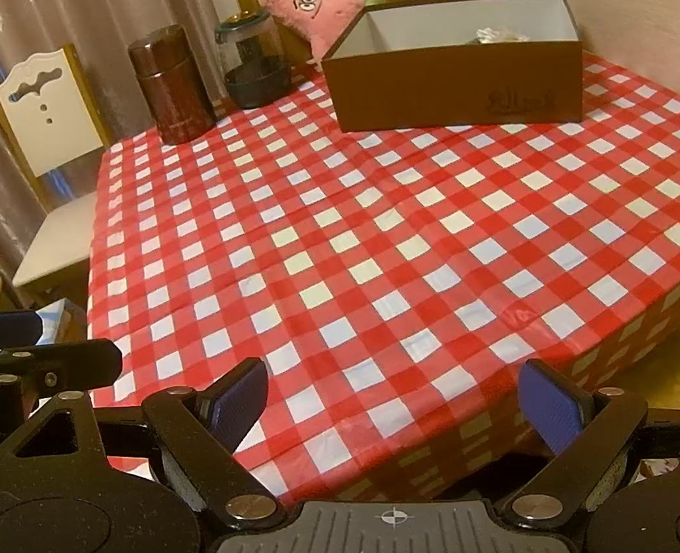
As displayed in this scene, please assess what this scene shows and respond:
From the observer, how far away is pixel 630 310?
0.36 m

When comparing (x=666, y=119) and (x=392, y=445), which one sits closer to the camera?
(x=392, y=445)

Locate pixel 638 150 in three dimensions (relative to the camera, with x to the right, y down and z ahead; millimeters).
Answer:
(358, -151, 495)

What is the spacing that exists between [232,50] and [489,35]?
432 millimetres

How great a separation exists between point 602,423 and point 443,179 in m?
0.50

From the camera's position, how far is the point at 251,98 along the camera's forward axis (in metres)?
0.82

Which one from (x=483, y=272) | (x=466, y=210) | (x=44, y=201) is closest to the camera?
(x=483, y=272)

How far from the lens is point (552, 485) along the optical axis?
60 mm

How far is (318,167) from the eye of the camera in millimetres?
643

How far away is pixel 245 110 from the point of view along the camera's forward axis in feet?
2.76

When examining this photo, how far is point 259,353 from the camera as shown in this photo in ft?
1.46

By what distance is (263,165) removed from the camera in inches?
27.06

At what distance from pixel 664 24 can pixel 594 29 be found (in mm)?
161

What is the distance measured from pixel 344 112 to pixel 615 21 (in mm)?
465

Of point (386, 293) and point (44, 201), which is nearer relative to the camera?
point (386, 293)

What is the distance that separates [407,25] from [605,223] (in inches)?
20.66

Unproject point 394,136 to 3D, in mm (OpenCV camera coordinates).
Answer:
(72, -190, 645)

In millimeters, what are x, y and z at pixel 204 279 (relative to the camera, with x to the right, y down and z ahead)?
(-155, 4, 541)

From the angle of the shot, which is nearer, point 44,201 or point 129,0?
point 129,0

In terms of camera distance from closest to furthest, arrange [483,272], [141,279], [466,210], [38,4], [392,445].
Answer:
[392,445] → [483,272] → [466,210] → [141,279] → [38,4]

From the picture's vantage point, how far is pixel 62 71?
1.29m

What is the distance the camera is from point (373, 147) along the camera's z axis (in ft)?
2.10

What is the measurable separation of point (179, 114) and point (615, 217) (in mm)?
694
